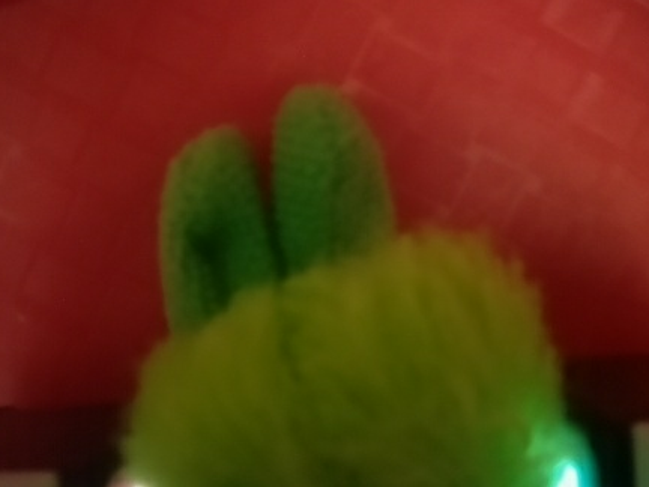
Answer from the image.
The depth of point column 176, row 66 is 61 mm.
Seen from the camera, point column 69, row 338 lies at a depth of 67 mm.
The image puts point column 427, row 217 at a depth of 64 mm.
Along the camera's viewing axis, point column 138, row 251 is 64 mm out.
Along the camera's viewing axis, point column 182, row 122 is 62 mm out.
